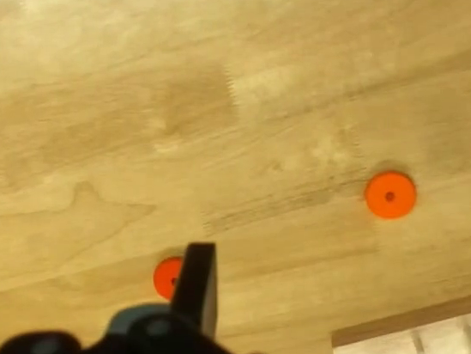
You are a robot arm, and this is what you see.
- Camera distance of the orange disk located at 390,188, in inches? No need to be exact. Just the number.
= 19
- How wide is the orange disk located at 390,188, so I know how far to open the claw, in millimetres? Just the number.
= 39
